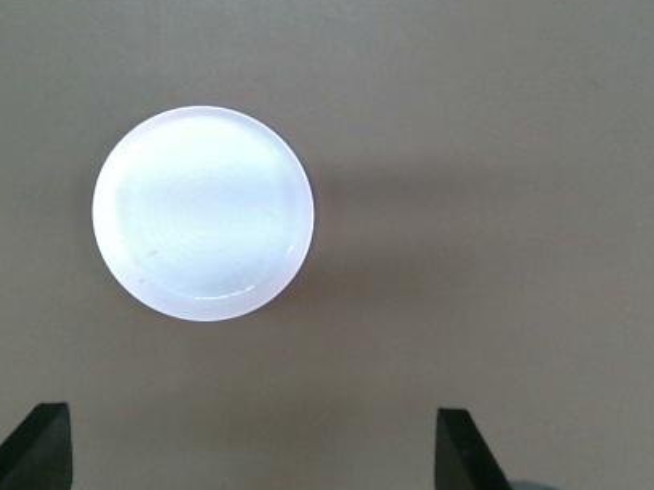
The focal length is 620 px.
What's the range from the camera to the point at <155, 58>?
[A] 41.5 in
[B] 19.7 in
B
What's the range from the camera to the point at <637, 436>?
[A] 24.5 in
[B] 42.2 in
A
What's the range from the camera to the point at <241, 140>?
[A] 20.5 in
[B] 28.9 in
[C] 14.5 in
A
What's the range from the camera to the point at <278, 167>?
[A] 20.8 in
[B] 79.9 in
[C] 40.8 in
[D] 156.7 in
A
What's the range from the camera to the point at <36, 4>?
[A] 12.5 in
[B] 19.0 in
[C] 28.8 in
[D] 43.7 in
B
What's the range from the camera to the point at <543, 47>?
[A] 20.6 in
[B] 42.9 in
A
